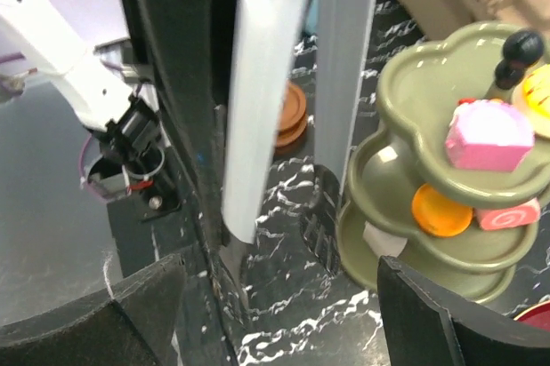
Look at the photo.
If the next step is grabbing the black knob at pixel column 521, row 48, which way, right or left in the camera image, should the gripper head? right
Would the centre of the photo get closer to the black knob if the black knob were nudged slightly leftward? yes
